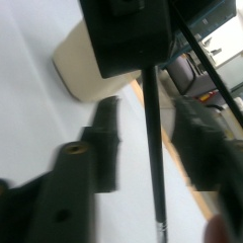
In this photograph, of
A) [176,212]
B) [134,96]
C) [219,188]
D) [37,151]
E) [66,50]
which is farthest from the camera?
[134,96]

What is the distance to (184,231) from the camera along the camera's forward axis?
1.074 ft

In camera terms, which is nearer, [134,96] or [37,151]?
[37,151]

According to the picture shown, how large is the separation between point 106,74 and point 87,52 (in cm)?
20.3

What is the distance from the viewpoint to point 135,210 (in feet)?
0.871

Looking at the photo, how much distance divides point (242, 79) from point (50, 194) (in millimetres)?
4888

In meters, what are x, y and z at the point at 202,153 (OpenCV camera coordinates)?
(0.031, 0.012, 0.083)

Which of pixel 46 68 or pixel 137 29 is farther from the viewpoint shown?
pixel 46 68

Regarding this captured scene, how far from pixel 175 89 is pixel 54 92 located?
3.861m

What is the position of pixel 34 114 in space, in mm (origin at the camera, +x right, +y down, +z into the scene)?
(-86, -6, 220)

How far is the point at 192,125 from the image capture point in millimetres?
90

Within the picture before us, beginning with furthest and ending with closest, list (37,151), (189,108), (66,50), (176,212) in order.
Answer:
(176,212), (66,50), (37,151), (189,108)

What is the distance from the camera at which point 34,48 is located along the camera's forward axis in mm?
274

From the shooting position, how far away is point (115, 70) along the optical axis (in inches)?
2.42

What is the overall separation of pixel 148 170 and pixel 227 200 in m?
0.270

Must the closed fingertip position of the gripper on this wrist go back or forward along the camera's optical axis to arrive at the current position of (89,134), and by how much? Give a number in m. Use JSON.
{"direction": "back", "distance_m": 0.029}

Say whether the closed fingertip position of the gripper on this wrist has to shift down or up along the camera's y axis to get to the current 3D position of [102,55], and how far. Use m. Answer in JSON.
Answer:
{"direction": "up", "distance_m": 0.023}

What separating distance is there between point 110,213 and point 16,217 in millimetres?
184

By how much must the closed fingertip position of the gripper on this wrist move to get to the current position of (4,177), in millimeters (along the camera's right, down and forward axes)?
(-101, 35, 55)

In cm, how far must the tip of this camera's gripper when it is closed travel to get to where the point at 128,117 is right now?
26.2

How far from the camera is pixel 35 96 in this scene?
0.234 m

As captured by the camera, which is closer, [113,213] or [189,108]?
[189,108]

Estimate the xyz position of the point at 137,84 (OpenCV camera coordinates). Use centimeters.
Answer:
(4.0, -9.3, 55.4)

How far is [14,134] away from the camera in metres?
0.193

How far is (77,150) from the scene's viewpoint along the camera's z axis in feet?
0.245

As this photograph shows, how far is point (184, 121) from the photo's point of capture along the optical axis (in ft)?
0.314

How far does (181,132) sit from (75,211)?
0.063 meters
